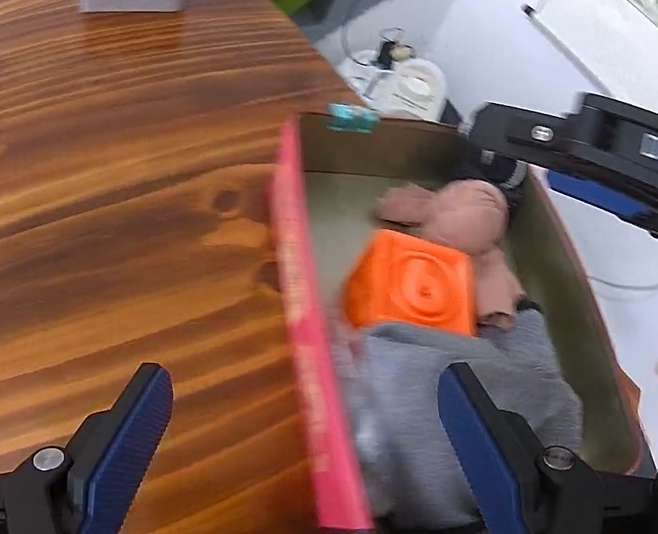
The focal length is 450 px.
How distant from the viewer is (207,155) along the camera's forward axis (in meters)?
0.290

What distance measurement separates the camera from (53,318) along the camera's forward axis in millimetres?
204

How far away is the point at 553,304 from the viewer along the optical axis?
0.894ft

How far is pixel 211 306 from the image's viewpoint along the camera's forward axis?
23.6 cm

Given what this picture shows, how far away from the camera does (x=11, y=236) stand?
21.7 cm

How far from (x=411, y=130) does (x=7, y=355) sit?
0.918ft

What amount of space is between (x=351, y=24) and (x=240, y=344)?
1.210m

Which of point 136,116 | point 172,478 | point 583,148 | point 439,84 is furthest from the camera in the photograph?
point 439,84

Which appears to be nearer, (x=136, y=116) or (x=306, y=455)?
(x=306, y=455)

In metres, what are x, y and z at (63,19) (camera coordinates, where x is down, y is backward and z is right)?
(-0.250, -0.337, -0.265)

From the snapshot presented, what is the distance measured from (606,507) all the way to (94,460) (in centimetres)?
10.0

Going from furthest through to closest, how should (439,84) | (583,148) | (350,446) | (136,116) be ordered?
1. (439,84)
2. (136,116)
3. (350,446)
4. (583,148)

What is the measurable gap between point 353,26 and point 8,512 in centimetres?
136.3

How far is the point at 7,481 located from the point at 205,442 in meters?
0.144

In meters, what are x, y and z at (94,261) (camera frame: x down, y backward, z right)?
(-0.002, -0.227, -0.133)

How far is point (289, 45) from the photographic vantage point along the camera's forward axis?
395mm

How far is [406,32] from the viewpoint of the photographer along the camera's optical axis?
127.8 centimetres

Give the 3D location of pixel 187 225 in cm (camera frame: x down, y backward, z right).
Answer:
(-2.5, -25.8, -8.5)

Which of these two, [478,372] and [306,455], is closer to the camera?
[478,372]

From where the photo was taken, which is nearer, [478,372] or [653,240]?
[478,372]

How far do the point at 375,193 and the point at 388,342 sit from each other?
0.527 ft

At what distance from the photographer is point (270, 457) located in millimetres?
203

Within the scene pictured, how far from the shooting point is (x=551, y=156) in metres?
0.134
